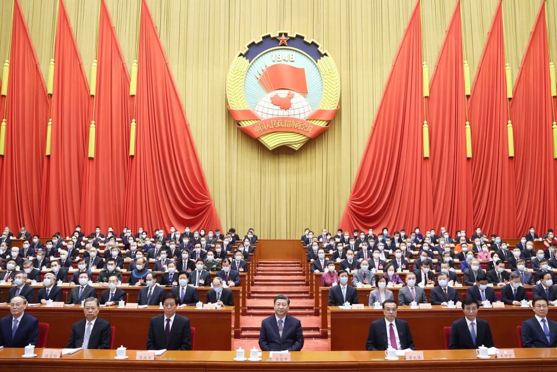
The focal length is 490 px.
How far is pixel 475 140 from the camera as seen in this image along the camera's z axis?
14.0m

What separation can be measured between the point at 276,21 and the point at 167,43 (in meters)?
3.29

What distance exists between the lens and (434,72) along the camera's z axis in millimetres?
14133

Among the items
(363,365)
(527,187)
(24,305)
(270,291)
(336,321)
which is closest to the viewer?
(363,365)

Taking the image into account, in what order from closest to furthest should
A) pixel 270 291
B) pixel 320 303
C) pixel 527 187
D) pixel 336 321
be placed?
pixel 336 321
pixel 320 303
pixel 270 291
pixel 527 187

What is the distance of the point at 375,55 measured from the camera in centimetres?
1448

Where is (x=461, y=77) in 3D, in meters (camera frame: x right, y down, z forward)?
(5.20, -3.08, 13.93)

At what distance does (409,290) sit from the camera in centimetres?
624

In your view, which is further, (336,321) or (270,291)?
(270,291)

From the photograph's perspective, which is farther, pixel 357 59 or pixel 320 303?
pixel 357 59

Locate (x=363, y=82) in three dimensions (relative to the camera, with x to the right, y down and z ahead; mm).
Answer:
(2515, -3045, 14438)

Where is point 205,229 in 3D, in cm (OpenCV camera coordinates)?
(-205, 121, 1369)

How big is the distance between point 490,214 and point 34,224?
41.8ft

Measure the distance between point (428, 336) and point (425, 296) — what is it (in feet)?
2.85

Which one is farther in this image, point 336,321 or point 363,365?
point 336,321

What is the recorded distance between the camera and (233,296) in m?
6.62

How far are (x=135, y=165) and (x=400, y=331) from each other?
10649 mm

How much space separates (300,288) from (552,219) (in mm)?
8266

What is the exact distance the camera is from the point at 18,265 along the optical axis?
30.1 ft

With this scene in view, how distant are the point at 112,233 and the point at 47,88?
196 inches

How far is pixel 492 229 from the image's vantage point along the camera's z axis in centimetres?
1355

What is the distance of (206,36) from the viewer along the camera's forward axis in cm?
1454

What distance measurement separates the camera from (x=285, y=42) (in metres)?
14.4
